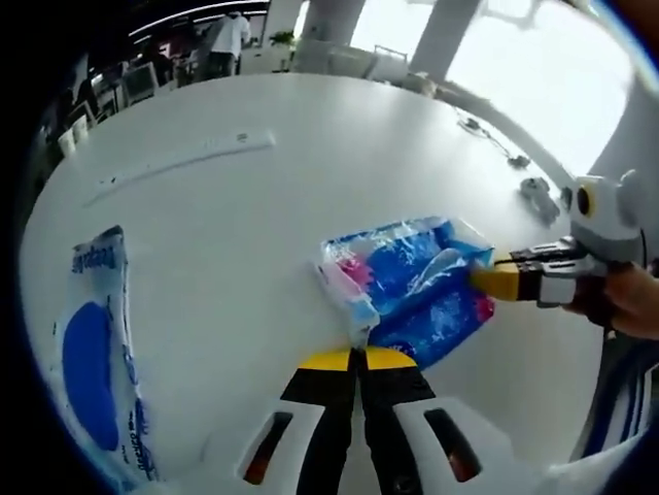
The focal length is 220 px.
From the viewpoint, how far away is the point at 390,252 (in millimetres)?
153

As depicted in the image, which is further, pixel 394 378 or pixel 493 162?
pixel 493 162

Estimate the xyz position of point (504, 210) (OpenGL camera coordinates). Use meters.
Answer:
(0.257, 0.073, -0.297)

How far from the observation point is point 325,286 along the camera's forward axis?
0.463 ft

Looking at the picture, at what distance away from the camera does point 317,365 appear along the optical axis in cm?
9.3

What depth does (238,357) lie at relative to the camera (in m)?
0.104

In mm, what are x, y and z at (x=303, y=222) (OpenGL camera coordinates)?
(-38, 26, -173)

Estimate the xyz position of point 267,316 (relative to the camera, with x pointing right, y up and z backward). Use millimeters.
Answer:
(-51, -38, -123)

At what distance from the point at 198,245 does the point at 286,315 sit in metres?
0.087

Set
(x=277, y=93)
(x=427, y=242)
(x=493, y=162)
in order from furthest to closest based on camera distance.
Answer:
(x=493, y=162) > (x=277, y=93) > (x=427, y=242)

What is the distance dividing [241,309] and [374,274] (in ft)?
0.287

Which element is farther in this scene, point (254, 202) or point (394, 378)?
point (254, 202)

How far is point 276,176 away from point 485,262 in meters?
0.208

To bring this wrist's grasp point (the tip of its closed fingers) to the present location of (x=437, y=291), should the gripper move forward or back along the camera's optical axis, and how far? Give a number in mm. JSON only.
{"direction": "forward", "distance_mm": 19}

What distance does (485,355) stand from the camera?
141mm

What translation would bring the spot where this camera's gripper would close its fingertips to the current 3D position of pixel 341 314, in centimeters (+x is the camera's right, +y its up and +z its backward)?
(-0.3, 1.3, -1.0)

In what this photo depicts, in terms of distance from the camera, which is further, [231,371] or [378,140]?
[378,140]

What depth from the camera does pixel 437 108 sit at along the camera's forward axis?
68.2 centimetres

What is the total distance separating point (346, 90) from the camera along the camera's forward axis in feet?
1.592

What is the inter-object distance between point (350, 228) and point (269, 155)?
0.134 m

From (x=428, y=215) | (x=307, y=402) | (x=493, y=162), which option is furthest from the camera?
(x=493, y=162)

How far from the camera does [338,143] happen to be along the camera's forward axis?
0.265 metres

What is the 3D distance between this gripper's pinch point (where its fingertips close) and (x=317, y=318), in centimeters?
2.2

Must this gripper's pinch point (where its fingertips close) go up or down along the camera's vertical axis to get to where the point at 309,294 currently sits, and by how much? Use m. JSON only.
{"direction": "up", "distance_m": 0.024}

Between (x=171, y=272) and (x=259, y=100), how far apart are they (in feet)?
1.262

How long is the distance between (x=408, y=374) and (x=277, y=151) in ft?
0.821

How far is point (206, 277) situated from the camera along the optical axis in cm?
12.4
